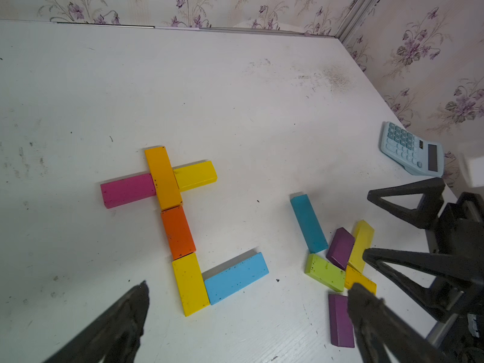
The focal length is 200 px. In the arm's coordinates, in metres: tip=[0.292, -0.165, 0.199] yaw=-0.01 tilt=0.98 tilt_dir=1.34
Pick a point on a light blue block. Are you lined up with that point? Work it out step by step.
Light blue block: pixel (235, 278)
Where the gripper would land if lowered vertically: (200, 292)
Gap right in the picture ~ 0.044 m
Gap up in the picture ~ 0.015 m
Picture right, in the arm's axes = (cos(yaw), sin(yaw)) = (cos(-0.01), sin(-0.01)) = (1.000, -0.010)
Picture up, in the arm's axes = (-sin(yaw), cos(yaw)) = (0.010, 1.000)
Move = gap right * picture right + gap up * picture up = 0.044 * (1.000, -0.010) + 0.015 * (0.010, 1.000) = (0.044, 0.015) m
New position = tip + move = (0.292, -0.165) + (0.044, 0.015) = (0.336, -0.150) m
Distance to move = sqrt(0.044**2 + 0.015**2) = 0.046 m
Lined up (within 0.02 m)? 0.046 >= 0.02, so no
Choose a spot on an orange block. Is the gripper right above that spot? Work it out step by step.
Orange block: pixel (178, 233)
Where the gripper would land if lowered vertically: (200, 292)
Gap right in the picture ~ -0.035 m
Gap up in the picture ~ 0.065 m
Picture right, in the arm's axes = (cos(yaw), sin(yaw)) = (cos(-0.01), sin(-0.01)) = (1.000, -0.010)
Picture up, in the arm's axes = (-sin(yaw), cos(yaw)) = (0.010, 1.000)
Move = gap right * picture right + gap up * picture up = -0.035 * (1.000, -0.010) + 0.065 * (0.010, 1.000) = (-0.034, 0.065) m
New position = tip + move = (0.292, -0.165) + (-0.034, 0.065) = (0.258, -0.100) m
Distance to move = sqrt((-0.034)**2 + 0.065**2) = 0.073 m
Lined up (within 0.02 m)? 0.073 >= 0.02, so no
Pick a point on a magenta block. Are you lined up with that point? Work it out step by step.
Magenta block: pixel (127, 190)
Where the gripper would land if lowered vertically: (200, 292)
Gap right in the picture ~ -0.106 m
Gap up in the picture ~ 0.112 m
Picture right, in the arm's axes = (cos(yaw), sin(yaw)) = (cos(-0.01), sin(-0.01)) = (1.000, -0.010)
Picture up, in the arm's axes = (-sin(yaw), cos(yaw)) = (0.010, 1.000)
Move = gap right * picture right + gap up * picture up = -0.106 * (1.000, -0.010) + 0.112 * (0.010, 1.000) = (-0.105, 0.113) m
New position = tip + move = (0.292, -0.165) + (-0.105, 0.113) = (0.187, -0.052) m
Distance to move = sqrt((-0.105)**2 + 0.113**2) = 0.154 m
Lined up (within 0.02 m)? 0.154 >= 0.02, so no
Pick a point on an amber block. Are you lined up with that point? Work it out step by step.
Amber block: pixel (163, 178)
Where the gripper would land if lowered vertically: (200, 292)
Gap right in the picture ~ -0.065 m
Gap up in the picture ~ 0.135 m
Picture right, in the arm's axes = (cos(yaw), sin(yaw)) = (cos(-0.01), sin(-0.01)) = (1.000, -0.010)
Picture up, in the arm's axes = (-sin(yaw), cos(yaw)) = (0.010, 1.000)
Move = gap right * picture right + gap up * picture up = -0.065 * (1.000, -0.010) + 0.135 * (0.010, 1.000) = (-0.064, 0.136) m
New position = tip + move = (0.292, -0.165) + (-0.064, 0.136) = (0.228, -0.029) m
Distance to move = sqrt((-0.064)**2 + 0.136**2) = 0.150 m
Lined up (within 0.02 m)? 0.150 >= 0.02, so no
